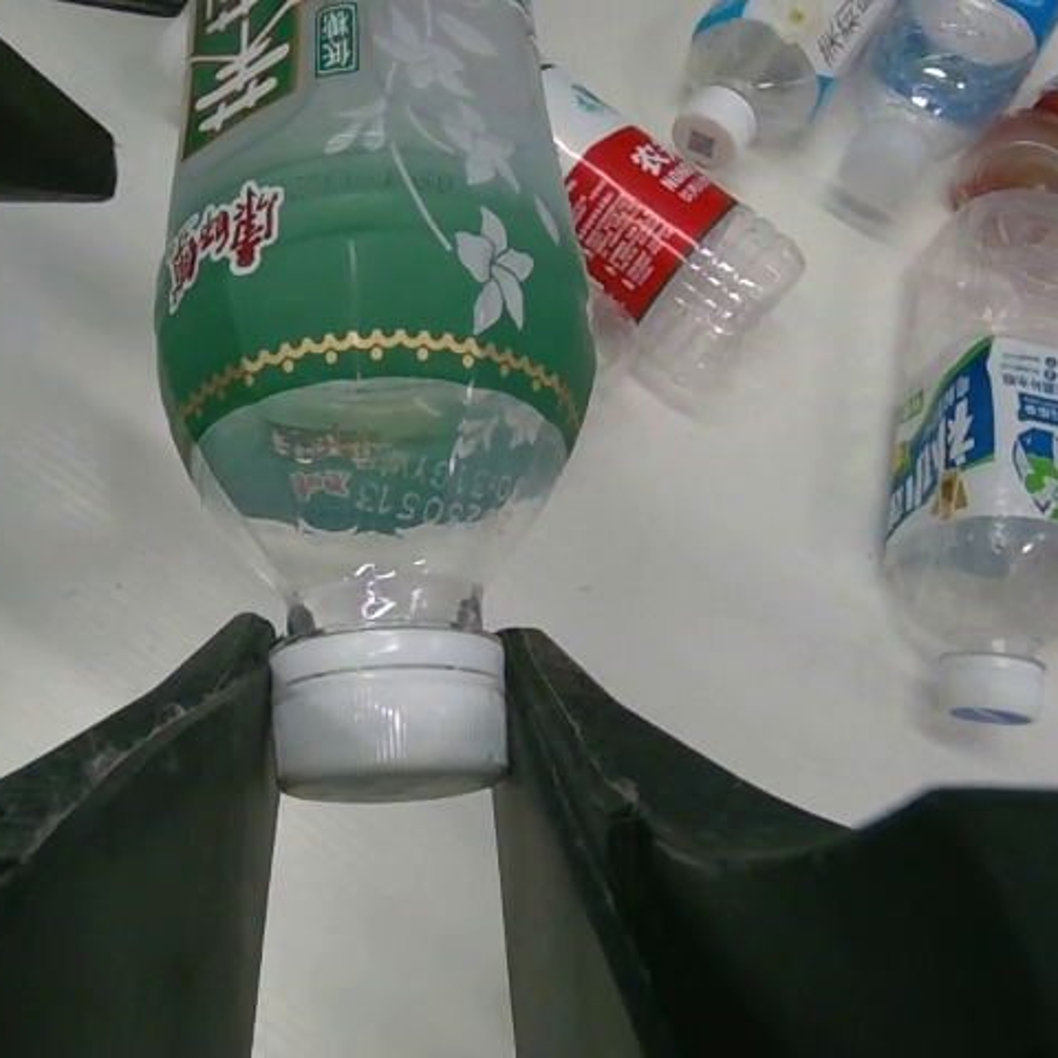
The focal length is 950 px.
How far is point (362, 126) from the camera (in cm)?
11.6
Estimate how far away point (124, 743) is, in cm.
9.2
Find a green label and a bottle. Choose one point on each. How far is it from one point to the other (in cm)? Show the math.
Green label: pixel (336, 56), depth ~ 12.1 cm
Bottle: pixel (373, 395), depth ~ 11.0 cm
Gap in the image plane ~ 4.5 cm
Depth gap = 12.1 - 11.0 = 1.1 cm
Straight-line distance = sqrt(gap in the image plane**2 + depth gap**2) = sqrt(4.5**2 + 1.1**2) = 4.6 cm
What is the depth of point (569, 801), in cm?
8.3
